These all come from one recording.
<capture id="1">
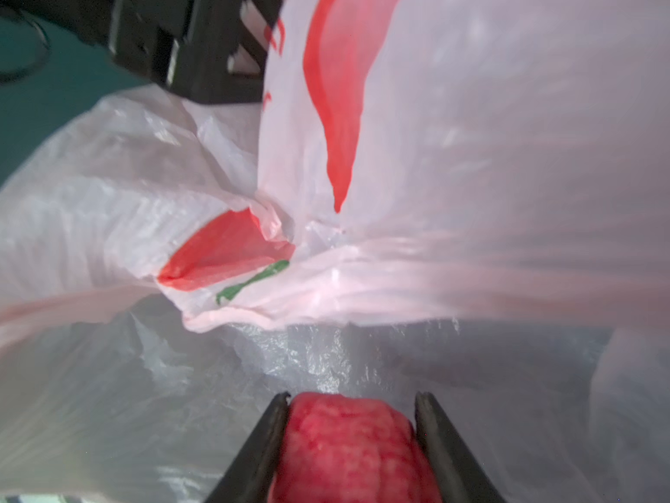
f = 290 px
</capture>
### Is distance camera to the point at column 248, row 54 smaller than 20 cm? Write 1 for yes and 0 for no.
1

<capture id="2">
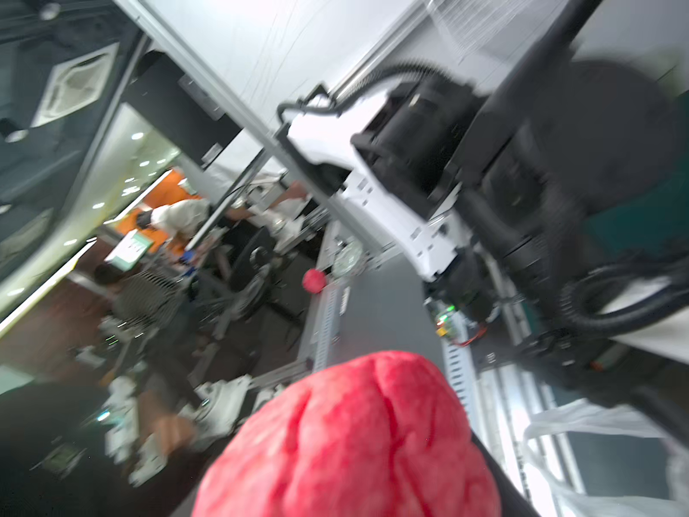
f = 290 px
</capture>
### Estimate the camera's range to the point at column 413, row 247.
Its depth is about 42.9 cm.

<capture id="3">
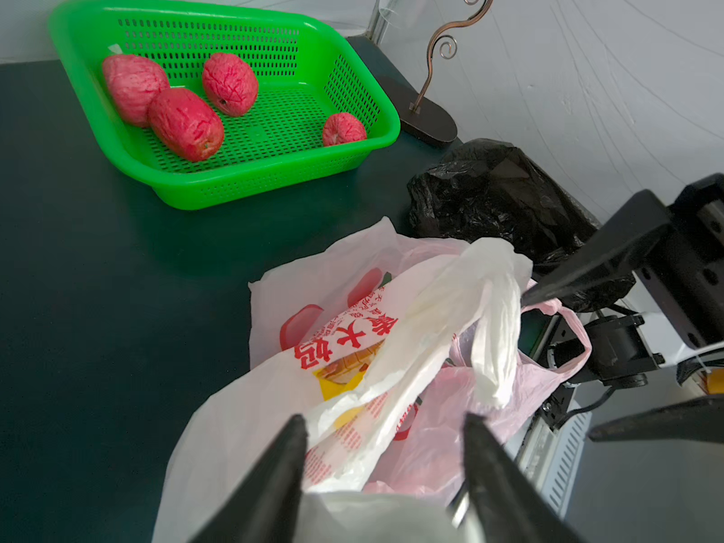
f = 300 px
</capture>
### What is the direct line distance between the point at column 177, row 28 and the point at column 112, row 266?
My estimate is 29.7 cm.

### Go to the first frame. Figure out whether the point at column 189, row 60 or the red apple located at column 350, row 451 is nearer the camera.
Should be the red apple located at column 350, row 451.

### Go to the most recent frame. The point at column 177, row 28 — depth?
40.7 cm or so.

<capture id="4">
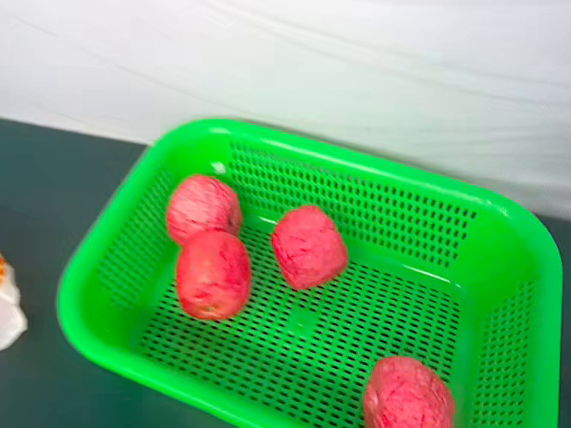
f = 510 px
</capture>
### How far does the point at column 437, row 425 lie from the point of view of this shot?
The point at column 437, row 425 sits about 38.8 cm away.

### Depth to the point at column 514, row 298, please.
The camera is 47.2 cm from the point at column 514, row 298.

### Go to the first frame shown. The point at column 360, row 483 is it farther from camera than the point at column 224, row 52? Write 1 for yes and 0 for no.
0

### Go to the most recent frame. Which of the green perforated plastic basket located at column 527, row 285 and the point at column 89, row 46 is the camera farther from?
Probably the point at column 89, row 46.

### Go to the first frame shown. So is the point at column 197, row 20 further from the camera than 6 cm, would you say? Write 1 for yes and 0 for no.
1

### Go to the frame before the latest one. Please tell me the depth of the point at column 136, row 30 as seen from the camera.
Roughly 38.6 cm.

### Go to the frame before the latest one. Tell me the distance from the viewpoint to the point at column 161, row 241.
I'd say 36.8 cm.

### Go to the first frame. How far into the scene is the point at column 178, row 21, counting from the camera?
Around 11.5 cm.

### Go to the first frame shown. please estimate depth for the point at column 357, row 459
7.0 cm, roughly.

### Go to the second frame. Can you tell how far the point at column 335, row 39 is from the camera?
The depth is 53.6 cm.

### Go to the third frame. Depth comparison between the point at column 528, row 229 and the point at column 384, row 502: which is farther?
The point at column 528, row 229 sits farther back.

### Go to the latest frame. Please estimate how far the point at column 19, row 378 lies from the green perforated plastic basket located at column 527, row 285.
They're about 45.8 cm apart.

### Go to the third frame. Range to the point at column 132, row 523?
About 26.8 cm.

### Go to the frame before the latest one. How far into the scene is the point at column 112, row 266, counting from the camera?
It's 34.2 cm away.

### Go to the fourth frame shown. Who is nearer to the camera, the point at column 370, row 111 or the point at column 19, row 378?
The point at column 19, row 378 is in front.

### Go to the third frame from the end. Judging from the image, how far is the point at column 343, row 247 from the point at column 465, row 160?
Somewhere around 76.2 cm.

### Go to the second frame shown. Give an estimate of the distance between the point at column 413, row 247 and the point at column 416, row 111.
Roughly 24.4 cm in a straight line.

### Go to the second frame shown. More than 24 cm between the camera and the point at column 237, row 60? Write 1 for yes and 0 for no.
1

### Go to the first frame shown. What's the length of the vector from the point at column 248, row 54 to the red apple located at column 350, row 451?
It's about 14.7 cm.

